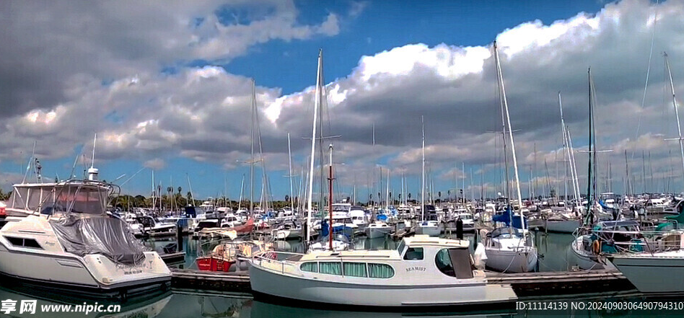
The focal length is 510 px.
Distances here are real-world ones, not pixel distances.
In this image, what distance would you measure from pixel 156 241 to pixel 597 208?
3938 centimetres

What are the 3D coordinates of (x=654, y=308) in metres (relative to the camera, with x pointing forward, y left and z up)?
(19.39, -11.71, -5.63)

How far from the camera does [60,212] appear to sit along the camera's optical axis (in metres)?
23.3

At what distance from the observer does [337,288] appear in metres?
18.4

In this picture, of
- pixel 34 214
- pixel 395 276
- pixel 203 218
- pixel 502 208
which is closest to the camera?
pixel 395 276

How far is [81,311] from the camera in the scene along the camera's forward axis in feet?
64.9

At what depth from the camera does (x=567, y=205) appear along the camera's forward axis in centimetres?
6612

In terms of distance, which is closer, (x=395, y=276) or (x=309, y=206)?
(x=395, y=276)

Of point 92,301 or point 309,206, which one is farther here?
point 309,206

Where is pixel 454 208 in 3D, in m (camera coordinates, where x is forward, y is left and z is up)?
(75.46, -16.58, -7.31)

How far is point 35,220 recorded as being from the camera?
22491 mm

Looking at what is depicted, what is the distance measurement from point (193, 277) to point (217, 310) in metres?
3.62

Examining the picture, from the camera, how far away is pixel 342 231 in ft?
141

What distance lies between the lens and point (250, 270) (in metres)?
20.7

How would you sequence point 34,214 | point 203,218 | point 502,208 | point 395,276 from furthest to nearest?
point 203,218, point 502,208, point 34,214, point 395,276

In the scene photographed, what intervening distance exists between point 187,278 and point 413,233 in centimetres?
3073

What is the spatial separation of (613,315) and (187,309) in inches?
647

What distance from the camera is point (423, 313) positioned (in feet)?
60.1

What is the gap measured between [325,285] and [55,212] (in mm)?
13531

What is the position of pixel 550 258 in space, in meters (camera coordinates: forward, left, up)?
(33.96, -13.72, -6.56)

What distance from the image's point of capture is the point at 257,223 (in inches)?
1755

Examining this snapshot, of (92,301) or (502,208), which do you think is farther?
(502,208)

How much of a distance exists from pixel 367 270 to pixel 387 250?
3.63 feet
